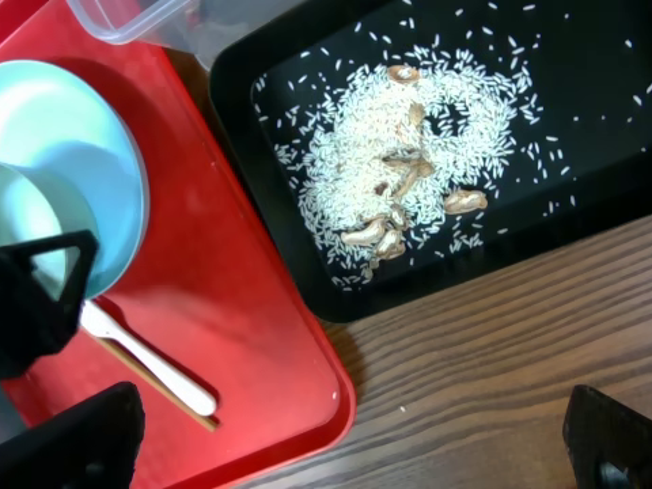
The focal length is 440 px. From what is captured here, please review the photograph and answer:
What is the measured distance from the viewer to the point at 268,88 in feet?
1.004

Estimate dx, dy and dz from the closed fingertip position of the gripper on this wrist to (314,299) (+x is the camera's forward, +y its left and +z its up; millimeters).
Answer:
(208, 13, -3)

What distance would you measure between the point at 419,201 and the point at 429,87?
0.073 meters

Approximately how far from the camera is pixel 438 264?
29.9 cm

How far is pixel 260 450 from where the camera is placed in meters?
0.370

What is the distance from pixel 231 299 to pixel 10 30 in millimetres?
265

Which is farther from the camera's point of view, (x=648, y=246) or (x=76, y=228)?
(x=76, y=228)

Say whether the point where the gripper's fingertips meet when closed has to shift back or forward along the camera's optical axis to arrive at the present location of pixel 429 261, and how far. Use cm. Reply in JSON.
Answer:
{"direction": "forward", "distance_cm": 20.6}

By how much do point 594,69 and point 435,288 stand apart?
16.4cm

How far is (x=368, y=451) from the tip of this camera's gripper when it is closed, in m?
0.283

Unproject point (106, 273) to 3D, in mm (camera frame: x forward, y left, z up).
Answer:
(355, 171, -23)

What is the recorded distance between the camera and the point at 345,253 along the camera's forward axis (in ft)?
1.036

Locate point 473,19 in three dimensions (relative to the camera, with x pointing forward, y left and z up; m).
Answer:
(0.264, -0.091, 0.138)

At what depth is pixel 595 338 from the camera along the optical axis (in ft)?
0.932

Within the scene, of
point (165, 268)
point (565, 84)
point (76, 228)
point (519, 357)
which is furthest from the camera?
point (165, 268)

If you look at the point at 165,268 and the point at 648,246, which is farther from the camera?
the point at 165,268

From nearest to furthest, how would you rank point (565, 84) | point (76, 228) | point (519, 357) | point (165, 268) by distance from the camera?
point (565, 84) < point (519, 357) < point (76, 228) < point (165, 268)

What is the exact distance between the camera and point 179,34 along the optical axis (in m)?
0.249

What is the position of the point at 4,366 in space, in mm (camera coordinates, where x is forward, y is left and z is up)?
(239, 167, -63)

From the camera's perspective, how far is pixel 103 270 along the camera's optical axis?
14.13 inches

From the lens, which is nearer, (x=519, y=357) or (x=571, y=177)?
(x=571, y=177)

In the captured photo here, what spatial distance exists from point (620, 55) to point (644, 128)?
0.046 metres

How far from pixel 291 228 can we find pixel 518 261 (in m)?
0.151

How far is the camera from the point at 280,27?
0.264 m

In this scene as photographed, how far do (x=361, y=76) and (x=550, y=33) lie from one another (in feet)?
0.384

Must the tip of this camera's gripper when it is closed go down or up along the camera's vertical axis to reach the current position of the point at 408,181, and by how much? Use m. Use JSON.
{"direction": "up", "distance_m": 0.076}

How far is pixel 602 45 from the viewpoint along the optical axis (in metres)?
0.249
